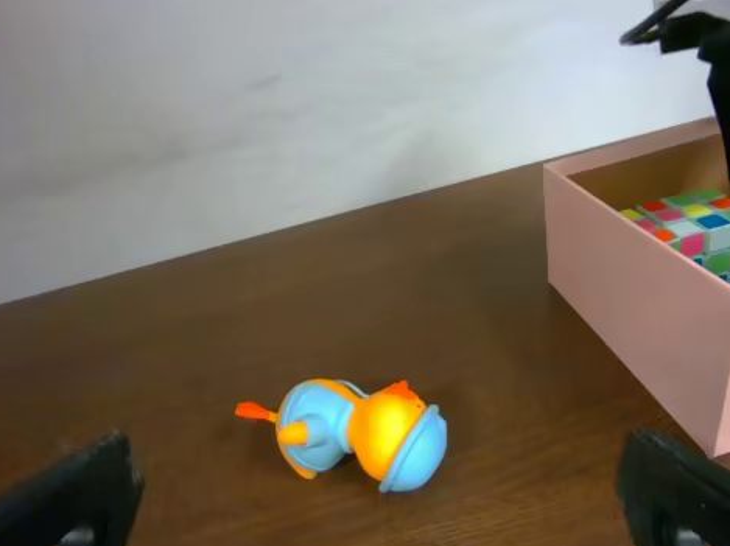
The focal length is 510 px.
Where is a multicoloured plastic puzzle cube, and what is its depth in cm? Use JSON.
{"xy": [698, 221], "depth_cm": 34.0}
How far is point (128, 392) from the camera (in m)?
0.416
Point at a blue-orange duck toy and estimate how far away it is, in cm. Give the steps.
Position in the image: (335, 422)
Opposite edges: (277, 433), (445, 437)
Apparent span = sqrt((445 - 277)^2 + (437 - 433)^2) = 168 px
True span ≈ 9.3 cm
Depth = focal length * true span / apparent span = 510 * 9.3 / 168 = 28.2 cm
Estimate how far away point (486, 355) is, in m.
0.357
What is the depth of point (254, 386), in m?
0.385
